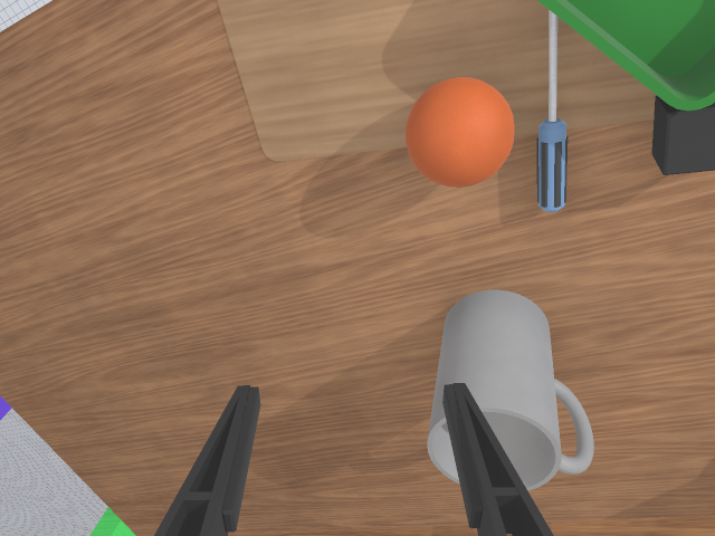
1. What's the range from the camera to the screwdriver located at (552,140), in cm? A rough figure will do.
30
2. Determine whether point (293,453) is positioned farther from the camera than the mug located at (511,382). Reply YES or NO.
YES
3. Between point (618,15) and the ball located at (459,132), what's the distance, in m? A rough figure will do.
0.10
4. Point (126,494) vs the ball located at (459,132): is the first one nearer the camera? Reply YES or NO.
NO
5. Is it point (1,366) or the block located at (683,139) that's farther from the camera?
point (1,366)
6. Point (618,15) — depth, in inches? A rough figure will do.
11
